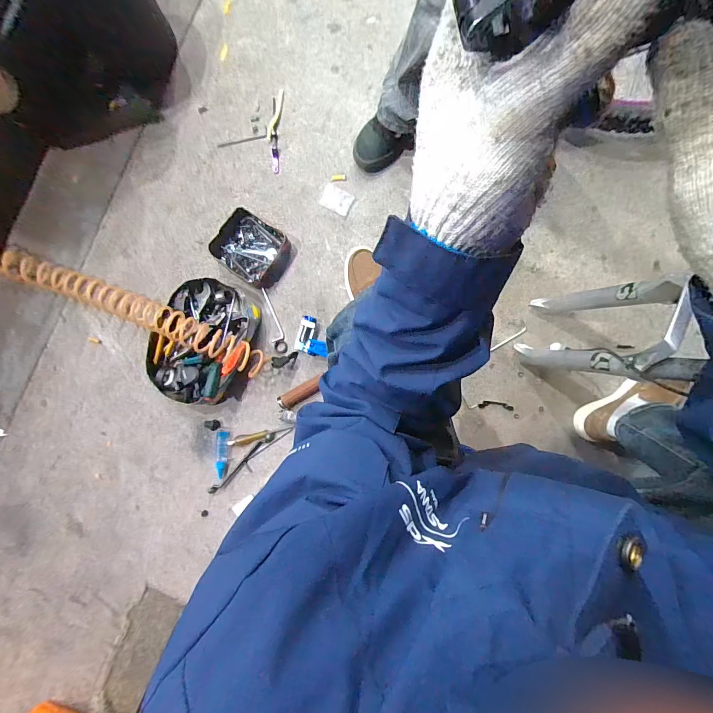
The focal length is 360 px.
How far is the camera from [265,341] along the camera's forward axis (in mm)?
922

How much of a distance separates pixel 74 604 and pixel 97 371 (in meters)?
0.620

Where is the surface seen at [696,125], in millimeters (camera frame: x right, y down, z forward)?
(141, -96, 148)

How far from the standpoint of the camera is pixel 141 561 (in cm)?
95.4

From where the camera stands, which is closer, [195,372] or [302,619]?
[302,619]

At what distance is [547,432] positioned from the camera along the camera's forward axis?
2.933 ft

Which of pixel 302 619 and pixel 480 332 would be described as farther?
pixel 480 332

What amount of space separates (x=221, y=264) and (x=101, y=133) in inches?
17.23

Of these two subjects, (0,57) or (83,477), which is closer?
(0,57)

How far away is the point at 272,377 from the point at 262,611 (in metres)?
0.772

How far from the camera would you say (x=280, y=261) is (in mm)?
916

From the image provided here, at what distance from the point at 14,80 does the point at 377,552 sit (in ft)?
3.702

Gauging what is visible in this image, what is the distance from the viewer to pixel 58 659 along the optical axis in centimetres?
94.1

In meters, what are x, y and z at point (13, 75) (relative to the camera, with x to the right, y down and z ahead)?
(-0.709, -0.580, 0.735)

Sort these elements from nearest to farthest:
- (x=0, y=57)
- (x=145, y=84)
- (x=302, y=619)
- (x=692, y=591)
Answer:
(x=302, y=619)
(x=692, y=591)
(x=0, y=57)
(x=145, y=84)

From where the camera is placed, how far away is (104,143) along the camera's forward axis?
35.37 inches

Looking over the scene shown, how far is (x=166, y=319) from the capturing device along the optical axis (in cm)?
84.5

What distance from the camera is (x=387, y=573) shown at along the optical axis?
0.716 ft

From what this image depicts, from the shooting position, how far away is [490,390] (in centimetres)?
91.0

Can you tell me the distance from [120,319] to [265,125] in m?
0.618

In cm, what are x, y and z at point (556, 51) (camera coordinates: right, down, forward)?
(8.0, -12.2, 14.3)

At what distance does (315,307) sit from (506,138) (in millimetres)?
797

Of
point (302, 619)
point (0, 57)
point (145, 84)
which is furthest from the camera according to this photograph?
point (145, 84)
